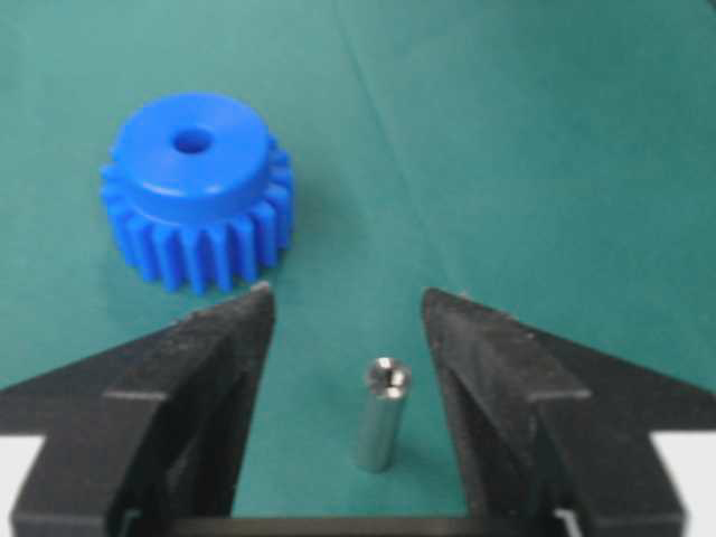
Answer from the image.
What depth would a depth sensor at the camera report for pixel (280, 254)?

Roughly 0.267 meters.

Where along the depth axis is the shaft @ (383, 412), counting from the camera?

Roughly 0.189 meters.

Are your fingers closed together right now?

No, my two fingers are apart with a gap between them.

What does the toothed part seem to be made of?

It seems to be made of plastic.

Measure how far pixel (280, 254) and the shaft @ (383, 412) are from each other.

Roughly 0.096 meters.

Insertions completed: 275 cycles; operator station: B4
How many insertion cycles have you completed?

I have completed 275 cycles.

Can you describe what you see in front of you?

A blue toothed gear with a hole through its middle sits on a green surface at the upper left. A short, shiny silver peg stands upright between my two dark gripper fingers. The rest of the surface in view looks clear.

